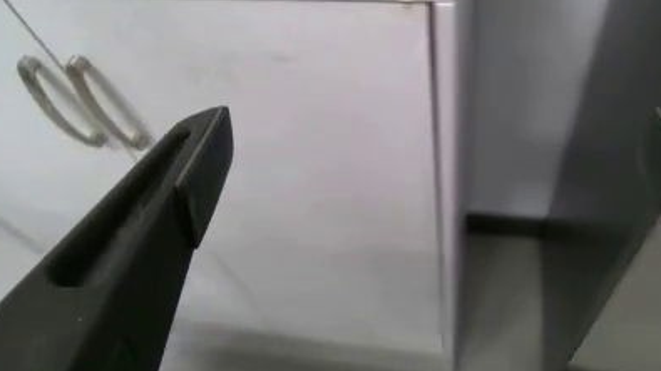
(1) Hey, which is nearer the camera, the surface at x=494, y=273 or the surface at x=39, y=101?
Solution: The surface at x=39, y=101 is nearer the lens.
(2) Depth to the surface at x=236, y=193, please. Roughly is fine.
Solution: It's roughly 63 cm from the lens.
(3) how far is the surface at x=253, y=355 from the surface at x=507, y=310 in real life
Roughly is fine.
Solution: approx 48 cm
